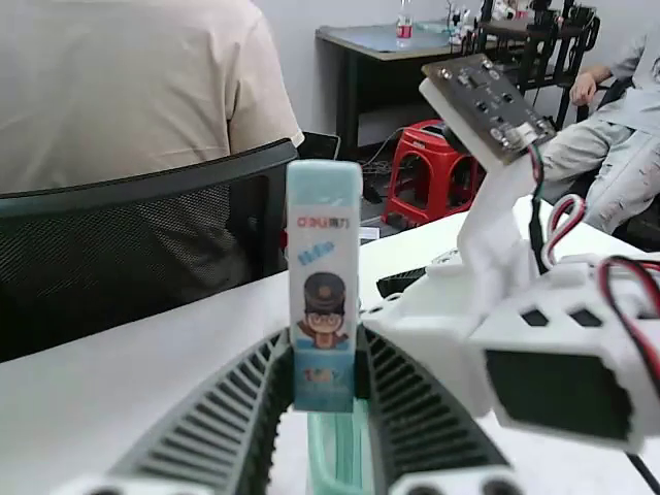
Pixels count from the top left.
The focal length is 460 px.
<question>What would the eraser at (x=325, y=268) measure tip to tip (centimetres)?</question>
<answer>approx. 7 cm</answer>
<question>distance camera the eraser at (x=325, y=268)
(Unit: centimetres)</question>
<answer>approx. 12 cm</answer>
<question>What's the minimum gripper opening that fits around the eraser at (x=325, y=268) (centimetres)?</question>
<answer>approx. 2 cm</answer>
